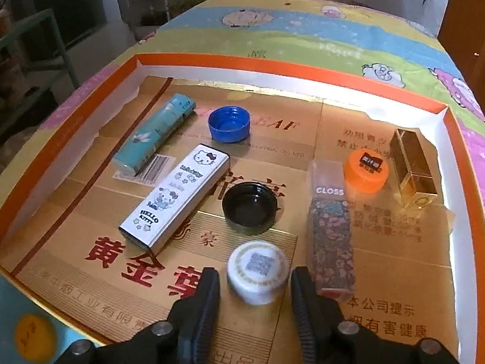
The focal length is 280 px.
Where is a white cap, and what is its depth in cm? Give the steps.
Location: (259, 268)
Edge pixels: (234, 288), (284, 254)
Apparent span = √((284 - 234)² + (288 - 254)²) = 60 px
Physical span ≈ 2.7 cm
Distance = focal length × physical span / apparent span = 280 × 2.7 / 60 = 12.6 cm
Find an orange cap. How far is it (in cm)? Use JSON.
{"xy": [367, 170], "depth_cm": 16.4}
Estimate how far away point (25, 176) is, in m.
0.143
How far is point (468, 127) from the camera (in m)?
0.223
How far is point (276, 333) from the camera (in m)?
0.117
